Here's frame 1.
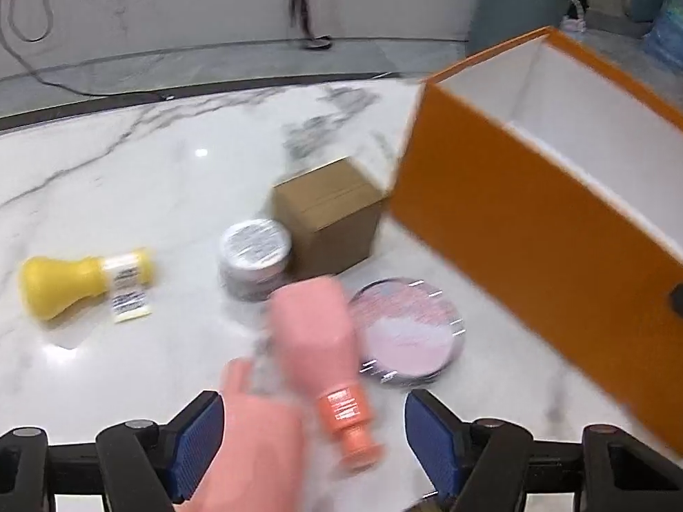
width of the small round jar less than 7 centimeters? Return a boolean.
true

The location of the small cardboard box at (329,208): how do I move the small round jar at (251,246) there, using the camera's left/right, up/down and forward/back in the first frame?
4.5 centimeters to the right, 2.1 centimeters up, 0.9 centimeters back

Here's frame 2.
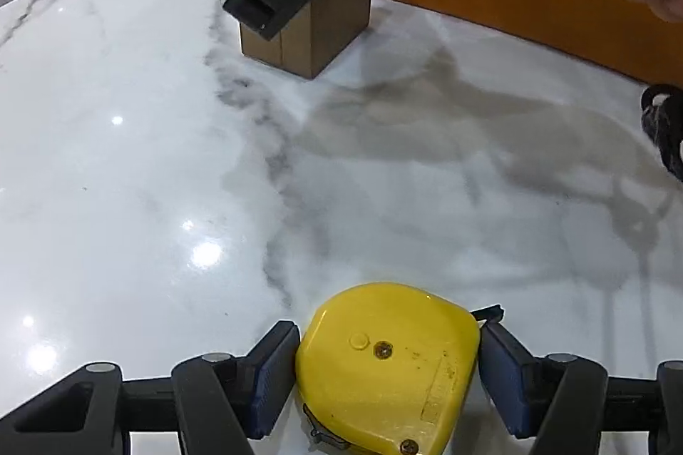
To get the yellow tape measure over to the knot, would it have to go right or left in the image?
right

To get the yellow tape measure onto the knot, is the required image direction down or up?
up

